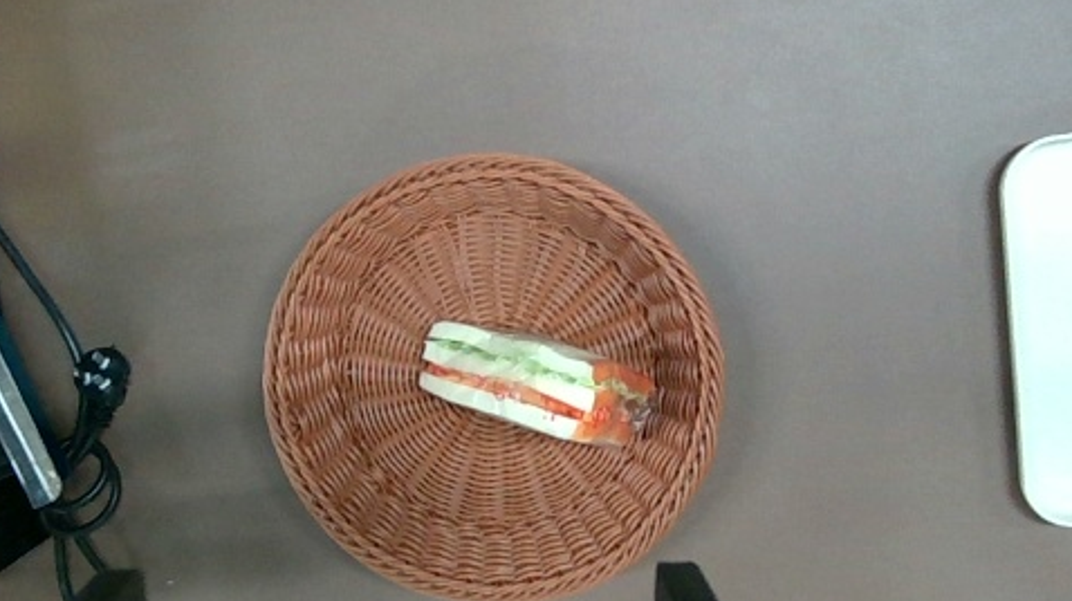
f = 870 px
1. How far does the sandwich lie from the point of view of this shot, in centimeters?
49.6 centimeters
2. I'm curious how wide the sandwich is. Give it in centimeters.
5.2 centimeters
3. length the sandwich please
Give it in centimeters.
15.0 centimeters
